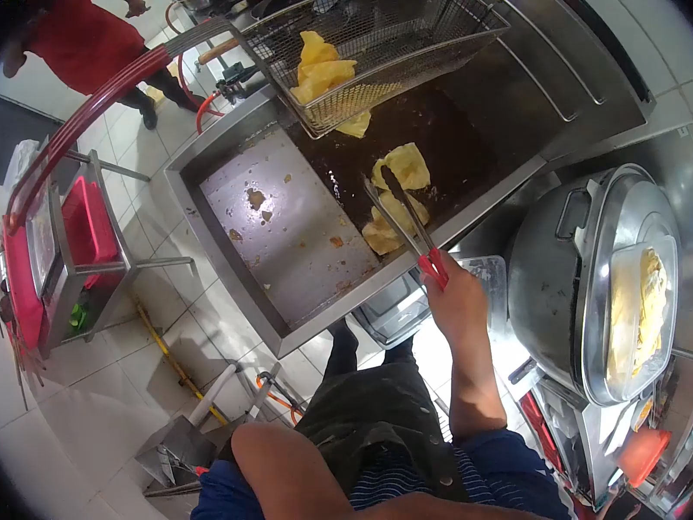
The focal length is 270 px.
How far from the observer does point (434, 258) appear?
0.363 meters

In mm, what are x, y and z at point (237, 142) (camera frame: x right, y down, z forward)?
(-210, -223, 442)

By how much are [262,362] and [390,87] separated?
141.1 cm

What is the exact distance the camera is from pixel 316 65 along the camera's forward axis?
0.902ft

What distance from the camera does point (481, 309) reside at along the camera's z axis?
280 millimetres

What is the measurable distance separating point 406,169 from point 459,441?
50.1 centimetres

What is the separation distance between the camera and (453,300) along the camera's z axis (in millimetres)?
286

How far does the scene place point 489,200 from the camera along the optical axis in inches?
15.34

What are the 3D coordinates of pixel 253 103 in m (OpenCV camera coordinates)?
(-0.162, -0.268, 0.380)

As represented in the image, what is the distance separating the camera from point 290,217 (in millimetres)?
467

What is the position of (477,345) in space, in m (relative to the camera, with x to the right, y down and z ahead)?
(0.150, 0.099, 0.269)

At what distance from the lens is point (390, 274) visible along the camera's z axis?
389 millimetres

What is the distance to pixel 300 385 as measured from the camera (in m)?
1.361

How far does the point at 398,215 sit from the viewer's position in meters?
0.505
